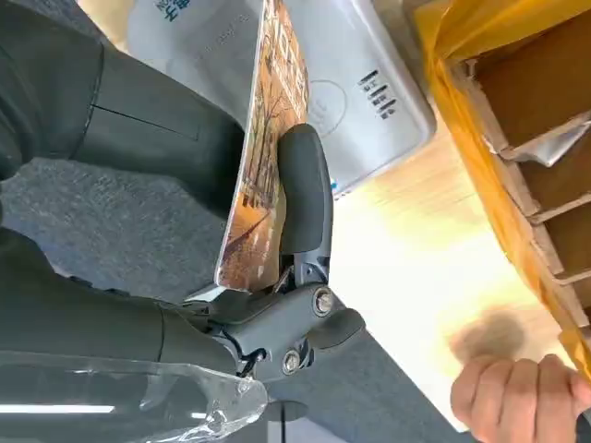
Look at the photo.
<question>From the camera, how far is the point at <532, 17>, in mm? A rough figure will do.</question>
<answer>about 128mm</answer>
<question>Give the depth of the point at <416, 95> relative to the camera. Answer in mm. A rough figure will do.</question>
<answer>about 176mm</answer>
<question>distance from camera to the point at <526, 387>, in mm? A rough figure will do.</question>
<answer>about 314mm</answer>
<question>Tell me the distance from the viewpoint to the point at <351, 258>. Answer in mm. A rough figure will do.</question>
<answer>about 284mm</answer>
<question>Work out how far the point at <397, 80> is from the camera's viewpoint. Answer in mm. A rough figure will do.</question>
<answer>about 169mm</answer>
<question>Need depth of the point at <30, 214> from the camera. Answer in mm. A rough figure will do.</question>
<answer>about 1118mm</answer>
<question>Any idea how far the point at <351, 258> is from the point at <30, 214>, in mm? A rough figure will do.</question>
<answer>about 1162mm</answer>
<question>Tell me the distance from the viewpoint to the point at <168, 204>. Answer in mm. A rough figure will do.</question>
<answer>about 1120mm</answer>
